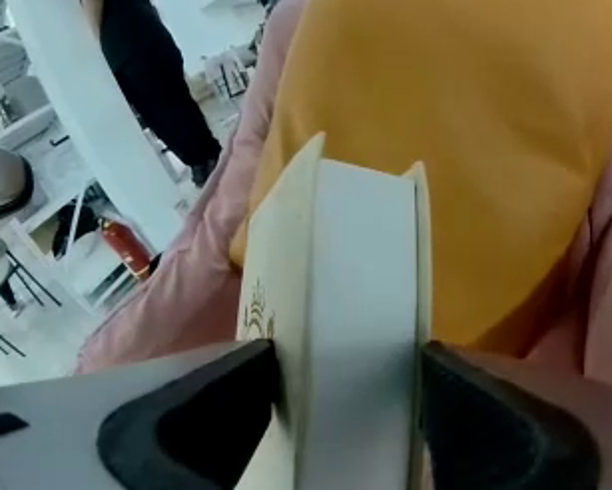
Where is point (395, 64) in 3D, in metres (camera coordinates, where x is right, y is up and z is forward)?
(0.075, 0.154, 0.222)

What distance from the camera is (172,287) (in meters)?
0.34

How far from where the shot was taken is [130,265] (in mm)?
1439

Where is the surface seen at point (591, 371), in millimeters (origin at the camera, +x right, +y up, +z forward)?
(227, -115, 180)

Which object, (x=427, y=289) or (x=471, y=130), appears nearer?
(x=427, y=289)

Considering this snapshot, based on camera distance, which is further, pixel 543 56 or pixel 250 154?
pixel 250 154

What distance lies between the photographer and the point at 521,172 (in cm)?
20.8

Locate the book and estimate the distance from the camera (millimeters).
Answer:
(343, 347), 88 millimeters

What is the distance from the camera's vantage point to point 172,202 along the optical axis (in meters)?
1.47

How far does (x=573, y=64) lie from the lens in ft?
0.53

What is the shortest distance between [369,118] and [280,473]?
249 mm

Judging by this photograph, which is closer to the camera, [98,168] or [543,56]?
[543,56]

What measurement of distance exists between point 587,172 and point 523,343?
7.03 inches

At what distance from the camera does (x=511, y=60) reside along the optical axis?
0.593ft

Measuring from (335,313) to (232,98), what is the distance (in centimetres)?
487.8

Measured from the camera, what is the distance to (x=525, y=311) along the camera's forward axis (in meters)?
0.24

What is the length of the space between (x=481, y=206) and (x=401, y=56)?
0.15 m

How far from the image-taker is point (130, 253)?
1.41 m
